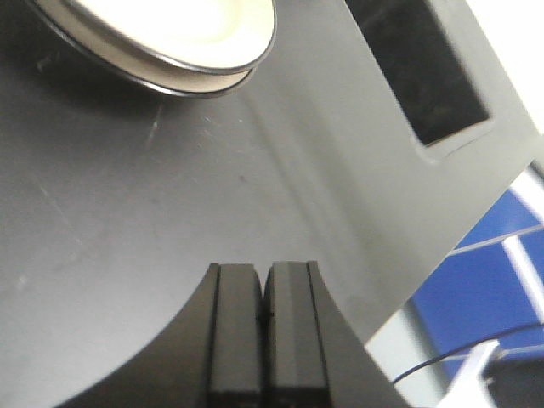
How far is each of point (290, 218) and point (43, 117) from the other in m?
0.22

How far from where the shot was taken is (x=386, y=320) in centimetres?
43.2

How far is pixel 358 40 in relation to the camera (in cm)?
65.9

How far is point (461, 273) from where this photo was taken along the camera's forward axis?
4.786ft

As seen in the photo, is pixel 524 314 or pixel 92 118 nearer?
pixel 92 118

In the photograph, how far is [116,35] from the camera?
0.26 m

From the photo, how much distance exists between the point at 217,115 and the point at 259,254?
13.7cm

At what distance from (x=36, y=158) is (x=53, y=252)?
0.06 meters

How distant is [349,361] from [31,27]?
330 millimetres

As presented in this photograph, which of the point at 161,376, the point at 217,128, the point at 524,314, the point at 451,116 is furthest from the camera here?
the point at 524,314

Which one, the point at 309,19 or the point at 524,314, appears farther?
the point at 524,314

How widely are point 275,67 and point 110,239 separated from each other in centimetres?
29.3

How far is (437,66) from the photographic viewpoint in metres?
1.00

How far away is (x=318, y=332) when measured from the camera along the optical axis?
0.09 meters

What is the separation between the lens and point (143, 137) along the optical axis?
13.10 inches

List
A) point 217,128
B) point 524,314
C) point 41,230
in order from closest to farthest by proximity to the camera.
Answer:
point 41,230, point 217,128, point 524,314

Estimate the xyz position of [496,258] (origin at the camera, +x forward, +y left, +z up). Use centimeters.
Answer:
(134.2, -74.1, -23.1)

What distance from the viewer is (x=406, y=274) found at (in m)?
0.49

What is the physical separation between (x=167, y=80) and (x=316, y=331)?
24.2 centimetres

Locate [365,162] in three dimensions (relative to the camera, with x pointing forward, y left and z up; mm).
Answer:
(531, -129, 29)

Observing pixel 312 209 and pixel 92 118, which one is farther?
pixel 312 209

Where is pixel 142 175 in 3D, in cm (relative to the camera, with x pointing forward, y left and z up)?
(31.8, 9.1, 0.8)

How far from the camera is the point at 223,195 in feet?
1.19
